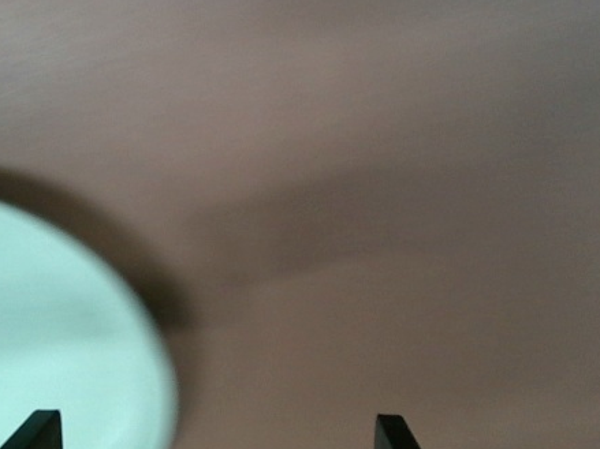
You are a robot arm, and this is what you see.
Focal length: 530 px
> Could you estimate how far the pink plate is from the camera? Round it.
No pink plate in view.
